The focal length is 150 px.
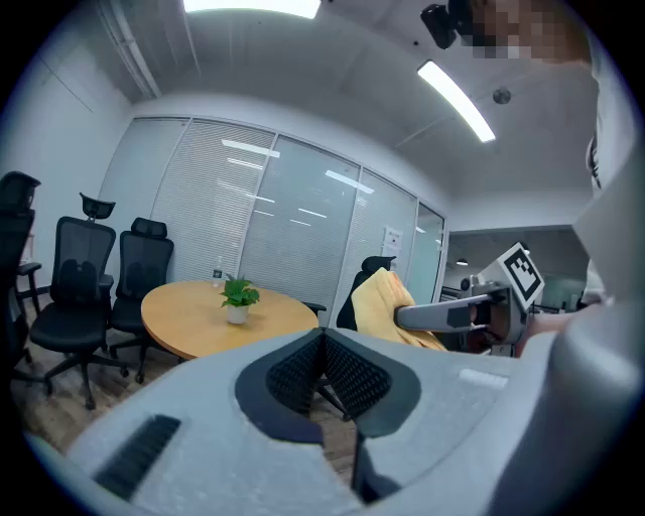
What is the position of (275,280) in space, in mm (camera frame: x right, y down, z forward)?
(-487, 257, 1505)

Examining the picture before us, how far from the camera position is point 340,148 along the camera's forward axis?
1735 mm

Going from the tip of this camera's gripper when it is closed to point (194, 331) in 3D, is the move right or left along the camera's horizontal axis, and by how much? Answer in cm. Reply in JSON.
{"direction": "left", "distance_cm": 50.3}

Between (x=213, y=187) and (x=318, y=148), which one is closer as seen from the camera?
(x=213, y=187)

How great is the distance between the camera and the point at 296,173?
1.548 meters

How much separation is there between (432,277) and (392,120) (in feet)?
9.704

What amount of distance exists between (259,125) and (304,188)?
0.952 metres

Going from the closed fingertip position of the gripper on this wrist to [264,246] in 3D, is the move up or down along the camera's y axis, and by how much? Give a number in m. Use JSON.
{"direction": "up", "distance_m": 0.146}

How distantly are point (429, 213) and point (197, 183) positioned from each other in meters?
3.439

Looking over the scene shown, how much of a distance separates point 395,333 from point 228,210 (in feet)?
5.401

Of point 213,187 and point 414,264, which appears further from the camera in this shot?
point 414,264

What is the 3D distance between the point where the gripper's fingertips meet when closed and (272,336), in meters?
0.611

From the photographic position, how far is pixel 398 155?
208.3 centimetres

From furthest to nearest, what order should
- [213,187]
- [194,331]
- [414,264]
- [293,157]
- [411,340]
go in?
[414,264] → [293,157] → [213,187] → [194,331] → [411,340]

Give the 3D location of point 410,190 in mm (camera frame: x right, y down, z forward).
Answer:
(1385, -1028, 2117)

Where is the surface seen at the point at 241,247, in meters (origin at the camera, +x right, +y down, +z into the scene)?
(-0.797, -0.080, 1.375)

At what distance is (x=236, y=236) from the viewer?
136.8 centimetres

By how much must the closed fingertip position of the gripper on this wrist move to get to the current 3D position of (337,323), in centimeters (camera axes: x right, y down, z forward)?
(11.3, 54.0, 115.9)

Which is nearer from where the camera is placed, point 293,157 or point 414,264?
point 293,157

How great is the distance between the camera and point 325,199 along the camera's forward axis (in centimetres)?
166.3

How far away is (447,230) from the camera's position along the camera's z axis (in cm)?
256.6

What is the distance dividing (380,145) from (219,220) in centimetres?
241.5

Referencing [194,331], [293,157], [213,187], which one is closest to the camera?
[194,331]

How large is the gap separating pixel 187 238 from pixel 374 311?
5.707 ft

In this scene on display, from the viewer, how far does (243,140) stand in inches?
51.99

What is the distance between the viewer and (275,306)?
3.127 feet

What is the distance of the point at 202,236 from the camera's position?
124.9 centimetres
